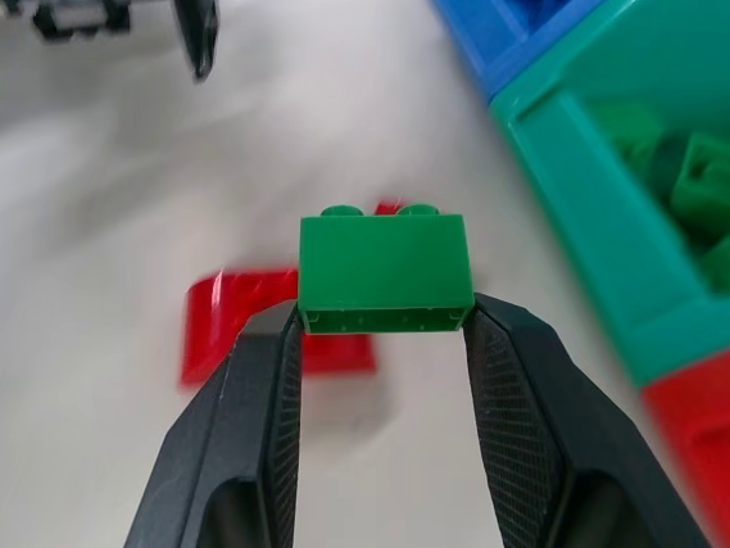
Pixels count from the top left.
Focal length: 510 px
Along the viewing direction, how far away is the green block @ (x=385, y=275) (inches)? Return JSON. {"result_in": 3.7}
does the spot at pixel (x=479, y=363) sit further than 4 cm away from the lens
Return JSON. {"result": true}
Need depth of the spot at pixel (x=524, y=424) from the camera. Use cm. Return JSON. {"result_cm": 6.8}
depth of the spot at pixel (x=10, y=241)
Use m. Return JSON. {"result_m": 0.186}
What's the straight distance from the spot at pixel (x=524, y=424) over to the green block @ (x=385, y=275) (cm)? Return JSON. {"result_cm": 3.7}
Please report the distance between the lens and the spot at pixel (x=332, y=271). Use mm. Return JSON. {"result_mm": 95}
